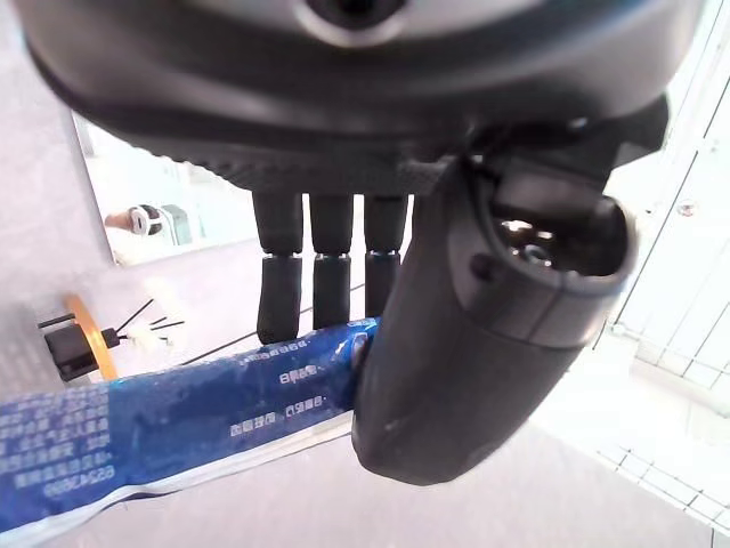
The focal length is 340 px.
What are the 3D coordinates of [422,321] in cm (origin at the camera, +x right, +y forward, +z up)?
(1.0, 6.1, -0.6)

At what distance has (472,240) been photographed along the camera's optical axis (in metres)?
0.051

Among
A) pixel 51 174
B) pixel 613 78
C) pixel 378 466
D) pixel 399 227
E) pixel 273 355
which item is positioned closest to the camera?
pixel 613 78

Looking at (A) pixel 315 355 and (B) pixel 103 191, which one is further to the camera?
(B) pixel 103 191

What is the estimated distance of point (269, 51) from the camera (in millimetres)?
40

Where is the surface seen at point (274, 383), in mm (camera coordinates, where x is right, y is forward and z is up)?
(-27, 98, -27)

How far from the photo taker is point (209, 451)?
92 millimetres

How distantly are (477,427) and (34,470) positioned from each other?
0.096 metres

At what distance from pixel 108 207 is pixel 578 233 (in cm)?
55.1

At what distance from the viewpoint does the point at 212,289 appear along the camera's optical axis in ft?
2.005

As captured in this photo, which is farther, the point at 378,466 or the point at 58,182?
the point at 58,182

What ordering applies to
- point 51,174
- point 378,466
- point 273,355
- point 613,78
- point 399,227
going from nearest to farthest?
point 613,78
point 378,466
point 273,355
point 399,227
point 51,174

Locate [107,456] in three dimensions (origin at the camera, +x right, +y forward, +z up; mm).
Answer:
(-62, 81, -40)

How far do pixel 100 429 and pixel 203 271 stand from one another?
55.0 centimetres

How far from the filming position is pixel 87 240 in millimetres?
442

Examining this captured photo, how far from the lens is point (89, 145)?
0.408 meters

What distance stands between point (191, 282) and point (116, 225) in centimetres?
14.2

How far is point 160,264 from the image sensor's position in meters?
0.524

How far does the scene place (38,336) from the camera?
1.432ft

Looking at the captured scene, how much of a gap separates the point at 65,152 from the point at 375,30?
518 millimetres

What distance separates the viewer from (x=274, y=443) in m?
0.098

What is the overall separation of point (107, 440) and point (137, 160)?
1.598ft
